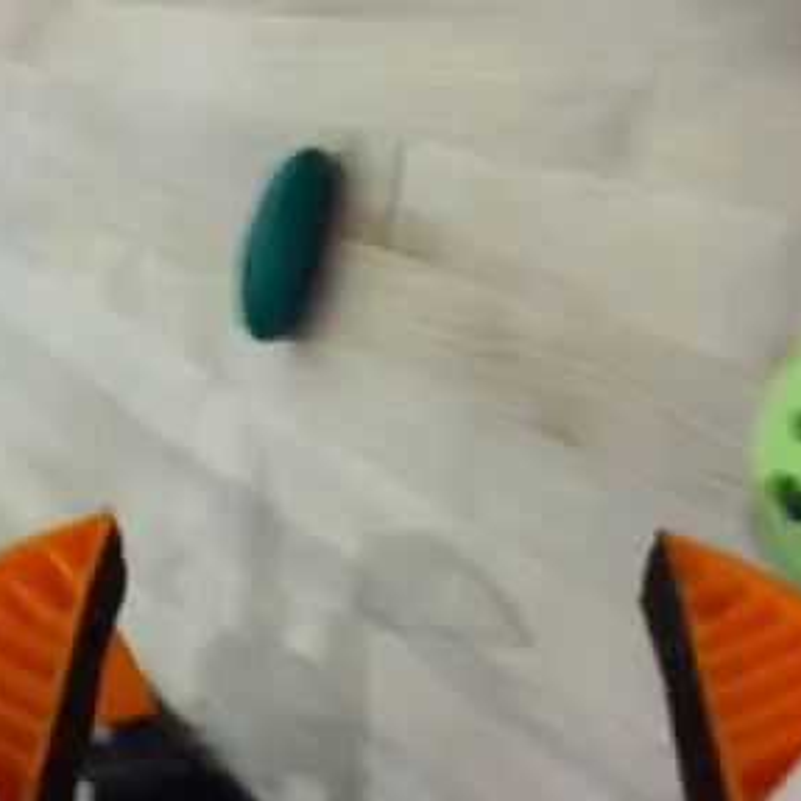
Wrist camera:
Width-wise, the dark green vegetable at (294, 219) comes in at 3.3 centimetres.
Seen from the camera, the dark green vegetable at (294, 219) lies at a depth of 45.8 centimetres.
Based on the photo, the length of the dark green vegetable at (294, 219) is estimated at 8.9 centimetres.
